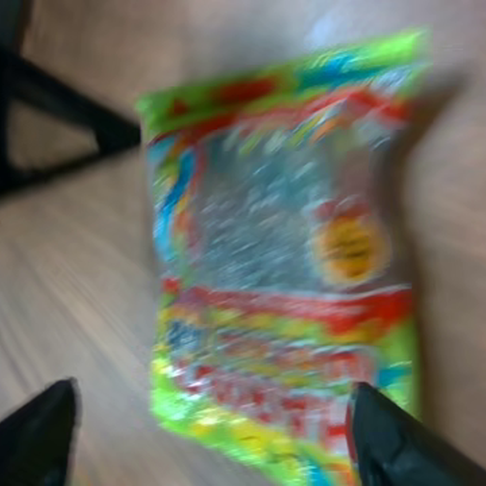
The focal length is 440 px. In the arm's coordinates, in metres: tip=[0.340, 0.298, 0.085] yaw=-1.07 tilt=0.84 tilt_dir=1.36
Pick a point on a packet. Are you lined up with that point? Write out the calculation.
Packet: pixel (285, 315)
Going straight down, the gripper lands at: (364, 352)
Gap right in the picture: about -0.032 m
Gap up in the picture: about 0.012 m
Picture right, in the arm's axes = (cos(yaw), sin(yaw)) = (cos(-1.07), sin(-1.07)) = (0.480, -0.877)
Picture up, in the arm's axes = (-sin(yaw), cos(yaw)) = (0.877, 0.480)
Move = gap right * picture right + gap up * picture up = -0.032 * (0.480, -0.877) + 0.012 * (0.877, 0.480) = (-0.005, 0.034) m
Goal = tip + move = (0.340, 0.298) + (-0.005, 0.034) = (0.335, 0.332) m
Distance to move = sqrt((-0.005)^2 + 0.034^2) = 0.034 m
Lined up (within 0.02 m)? 0.034 >= 0.02, so no
